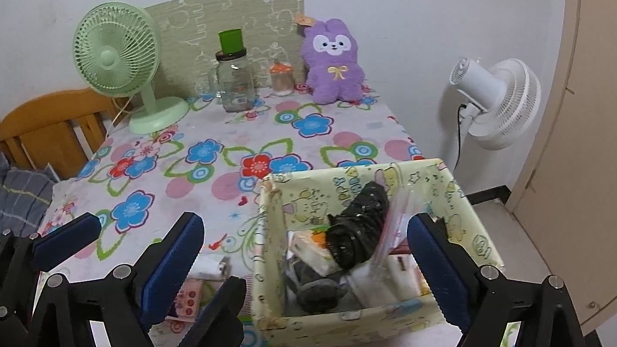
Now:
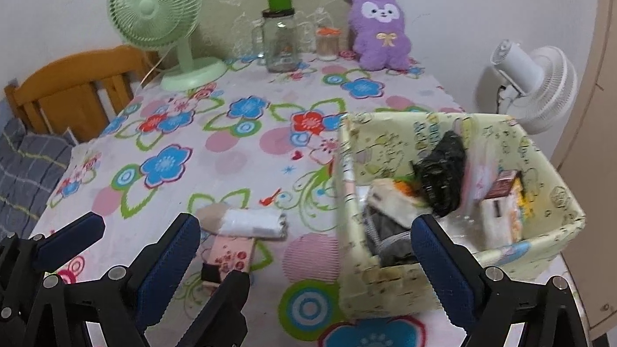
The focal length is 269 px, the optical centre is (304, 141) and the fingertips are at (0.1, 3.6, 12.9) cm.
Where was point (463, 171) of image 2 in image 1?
[384, 220]
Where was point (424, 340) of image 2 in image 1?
out of view
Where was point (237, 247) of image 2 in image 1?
[188, 287]
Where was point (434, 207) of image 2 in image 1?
[338, 262]
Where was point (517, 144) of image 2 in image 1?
[444, 189]
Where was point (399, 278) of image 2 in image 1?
[285, 328]
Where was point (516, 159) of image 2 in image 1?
[442, 204]
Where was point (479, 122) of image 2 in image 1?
[402, 170]
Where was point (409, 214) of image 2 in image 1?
[322, 265]
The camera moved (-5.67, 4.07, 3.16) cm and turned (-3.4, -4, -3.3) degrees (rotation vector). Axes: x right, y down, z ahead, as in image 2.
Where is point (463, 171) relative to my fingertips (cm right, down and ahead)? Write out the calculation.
In image 1: (384, 220)
Lens distortion: too large to triangulate
Depth ≈ 21.6 cm
Right of the camera ≈ 14.7 cm
Down from the camera ≈ 2.8 cm
Offset = (right, down, depth) − fingertips = (14.7, 2.8, 21.6) − (0.1, 3.6, 12.9) = (14.6, -0.8, 8.7) cm
Is that point where the fingertips would close? no
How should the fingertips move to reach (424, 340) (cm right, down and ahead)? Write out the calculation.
In image 1: out of view, so can't triangulate
Depth ≈ 15.5 cm
Right of the camera ≈ 9.6 cm
Down from the camera ≈ 15.9 cm
Offset = (right, down, depth) − fingertips = (9.6, 15.9, 15.5) − (0.1, 3.6, 12.9) = (9.5, 12.3, 2.6) cm
Is that point where the fingertips would close? no
